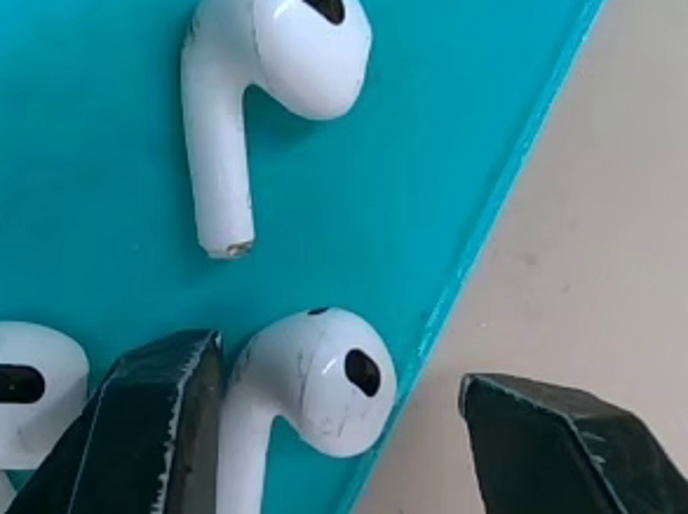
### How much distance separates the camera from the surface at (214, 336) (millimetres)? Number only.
99

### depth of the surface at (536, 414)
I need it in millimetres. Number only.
90

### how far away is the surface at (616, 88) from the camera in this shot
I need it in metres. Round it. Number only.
0.11

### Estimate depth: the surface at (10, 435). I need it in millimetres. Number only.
86

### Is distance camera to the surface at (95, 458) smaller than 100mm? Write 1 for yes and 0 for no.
1

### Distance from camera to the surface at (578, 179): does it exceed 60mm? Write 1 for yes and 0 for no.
1

